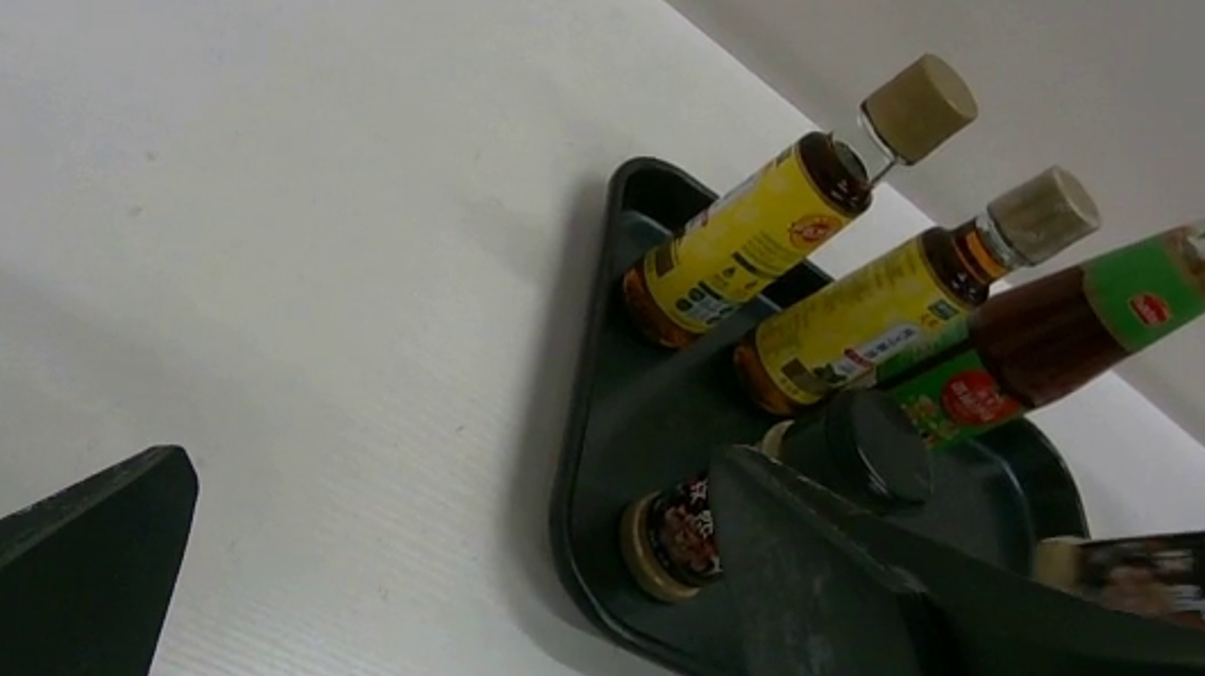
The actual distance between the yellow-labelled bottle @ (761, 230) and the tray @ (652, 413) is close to 8.7 cm.
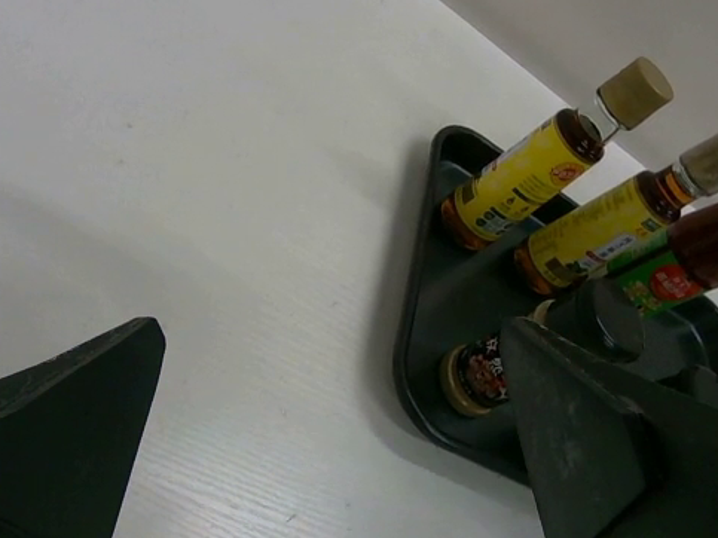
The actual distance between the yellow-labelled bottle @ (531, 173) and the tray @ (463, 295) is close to 8.8 cm.
